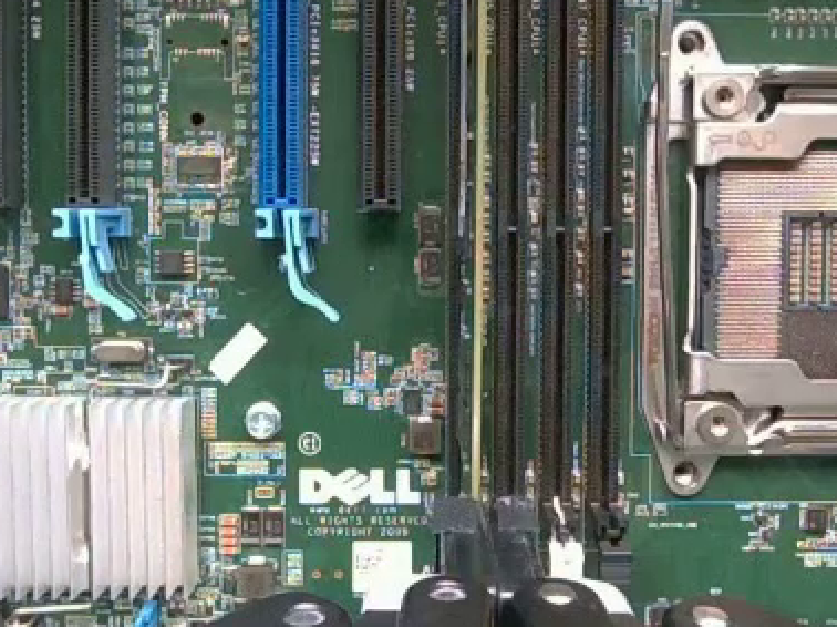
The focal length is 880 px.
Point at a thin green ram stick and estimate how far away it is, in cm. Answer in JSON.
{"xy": [483, 158], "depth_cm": 18.5}
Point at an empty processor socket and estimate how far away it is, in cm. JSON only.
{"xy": [818, 258], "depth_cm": 18.9}
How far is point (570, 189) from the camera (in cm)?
18.8
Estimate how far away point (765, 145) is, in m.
0.18
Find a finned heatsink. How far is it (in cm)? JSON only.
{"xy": [83, 492], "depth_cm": 18.3}
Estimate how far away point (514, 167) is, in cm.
18.8
